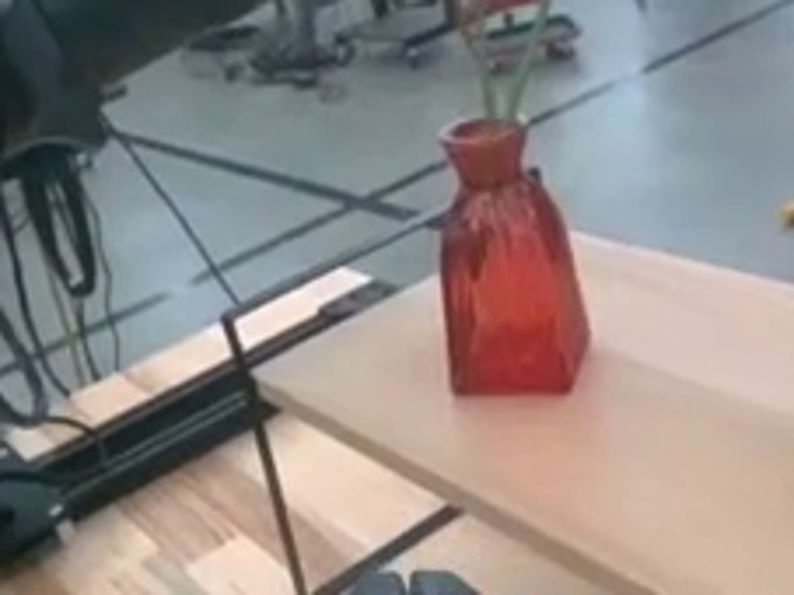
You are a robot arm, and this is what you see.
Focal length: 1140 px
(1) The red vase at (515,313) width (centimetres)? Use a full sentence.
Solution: The estimated width of the red vase at (515,313) is 5.2 centimetres.
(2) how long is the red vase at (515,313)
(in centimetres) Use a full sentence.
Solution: The estimate for the length of the red vase at (515,313) is 11.2 centimetres.
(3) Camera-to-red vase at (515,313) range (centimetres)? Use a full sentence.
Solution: The red vase at (515,313) has a depth from the camera of 47.1 centimetres.
